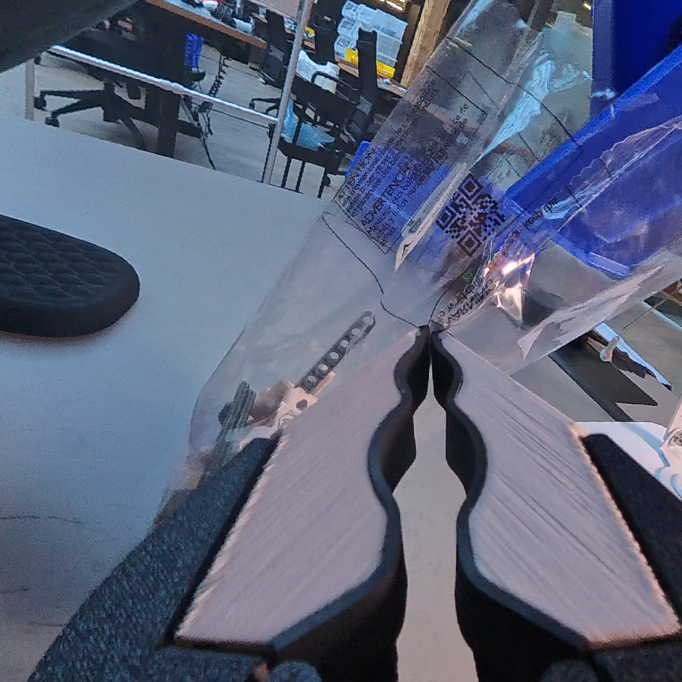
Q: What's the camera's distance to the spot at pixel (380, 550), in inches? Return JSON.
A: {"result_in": 2.8}
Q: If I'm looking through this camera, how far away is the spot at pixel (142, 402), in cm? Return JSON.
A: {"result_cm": 34.0}
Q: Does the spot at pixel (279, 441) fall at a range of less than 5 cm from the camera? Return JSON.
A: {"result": false}
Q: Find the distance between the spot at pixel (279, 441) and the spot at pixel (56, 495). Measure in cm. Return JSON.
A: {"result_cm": 21.2}
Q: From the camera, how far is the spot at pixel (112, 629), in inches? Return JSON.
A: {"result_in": 2.7}
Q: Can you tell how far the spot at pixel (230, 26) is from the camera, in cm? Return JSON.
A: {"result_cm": 280.2}
